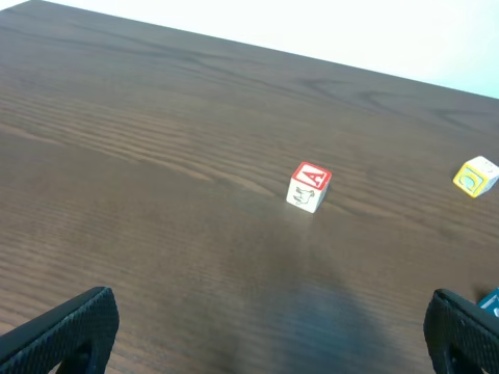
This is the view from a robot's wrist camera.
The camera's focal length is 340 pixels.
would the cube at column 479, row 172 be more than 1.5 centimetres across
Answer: Yep.
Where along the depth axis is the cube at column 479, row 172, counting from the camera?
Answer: 35.6 centimetres.
